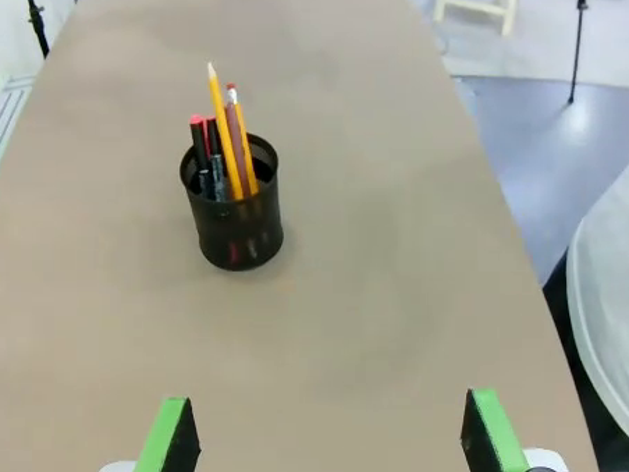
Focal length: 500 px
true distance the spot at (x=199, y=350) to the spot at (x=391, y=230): 22 centimeters
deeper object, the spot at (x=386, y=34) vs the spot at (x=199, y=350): the spot at (x=386, y=34)
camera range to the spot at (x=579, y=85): 230 centimeters
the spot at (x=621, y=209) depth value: 48 centimeters
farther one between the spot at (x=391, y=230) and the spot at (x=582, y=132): the spot at (x=582, y=132)
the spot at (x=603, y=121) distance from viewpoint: 213 centimeters
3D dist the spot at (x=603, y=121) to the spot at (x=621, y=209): 203 centimeters
